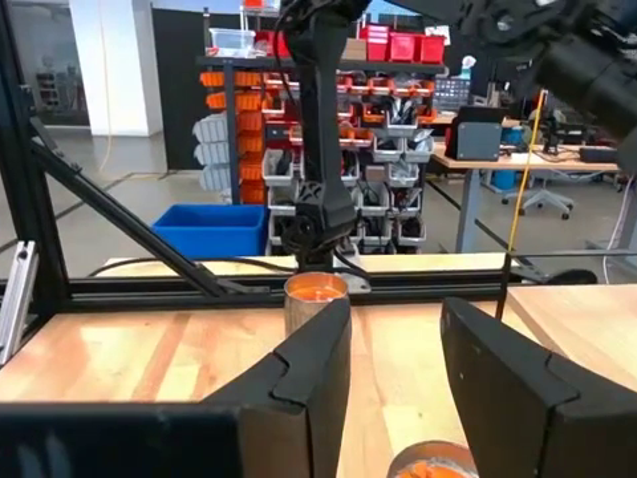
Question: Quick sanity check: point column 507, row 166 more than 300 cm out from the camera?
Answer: no

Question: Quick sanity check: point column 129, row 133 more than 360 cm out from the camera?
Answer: yes

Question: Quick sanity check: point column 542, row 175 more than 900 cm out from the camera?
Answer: no

